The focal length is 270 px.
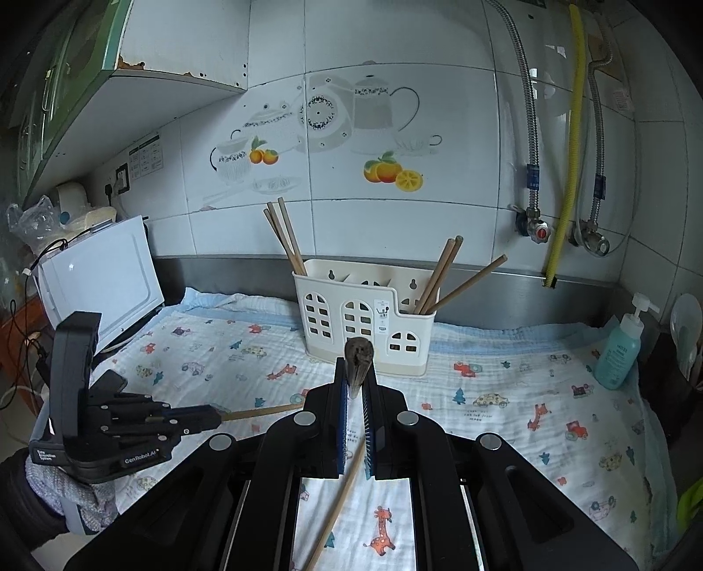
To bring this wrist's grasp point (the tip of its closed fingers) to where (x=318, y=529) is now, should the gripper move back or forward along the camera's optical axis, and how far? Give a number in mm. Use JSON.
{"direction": "forward", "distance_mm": 56}

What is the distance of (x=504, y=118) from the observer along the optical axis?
0.316 meters

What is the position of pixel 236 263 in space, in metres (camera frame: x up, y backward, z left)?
(0.077, -0.546, 0.247)

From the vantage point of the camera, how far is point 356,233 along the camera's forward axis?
482mm

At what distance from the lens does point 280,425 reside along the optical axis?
0.073 m

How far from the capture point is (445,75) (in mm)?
307

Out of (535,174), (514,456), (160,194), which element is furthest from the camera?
(160,194)

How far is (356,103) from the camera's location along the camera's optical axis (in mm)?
368

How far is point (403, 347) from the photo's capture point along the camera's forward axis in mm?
354

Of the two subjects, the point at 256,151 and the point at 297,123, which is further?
the point at 256,151

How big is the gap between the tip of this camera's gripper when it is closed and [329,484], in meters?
0.190

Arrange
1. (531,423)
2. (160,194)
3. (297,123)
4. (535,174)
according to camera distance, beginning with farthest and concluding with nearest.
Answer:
(160,194)
(297,123)
(535,174)
(531,423)

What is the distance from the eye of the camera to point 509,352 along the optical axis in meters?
0.399

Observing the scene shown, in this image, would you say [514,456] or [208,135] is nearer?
[514,456]

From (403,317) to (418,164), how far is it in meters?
0.257

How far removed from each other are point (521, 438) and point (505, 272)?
284 millimetres

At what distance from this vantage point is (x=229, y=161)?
1.529ft

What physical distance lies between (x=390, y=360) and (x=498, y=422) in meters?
0.174

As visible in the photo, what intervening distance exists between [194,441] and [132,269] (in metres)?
0.462

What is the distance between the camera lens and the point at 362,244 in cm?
48.8

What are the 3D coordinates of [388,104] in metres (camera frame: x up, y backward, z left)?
(0.320, -0.358, -0.061)

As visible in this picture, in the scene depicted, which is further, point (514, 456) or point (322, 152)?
point (322, 152)

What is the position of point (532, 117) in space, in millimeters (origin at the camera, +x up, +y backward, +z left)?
(276, -270, -275)

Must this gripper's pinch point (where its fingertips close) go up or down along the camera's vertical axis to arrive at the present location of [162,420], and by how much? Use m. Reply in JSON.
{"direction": "down", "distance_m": 0.063}

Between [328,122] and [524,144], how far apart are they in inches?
13.27

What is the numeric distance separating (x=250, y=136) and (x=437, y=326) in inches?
19.99

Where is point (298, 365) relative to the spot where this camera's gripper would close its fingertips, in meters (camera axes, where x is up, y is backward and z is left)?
(-0.068, -0.279, 0.082)
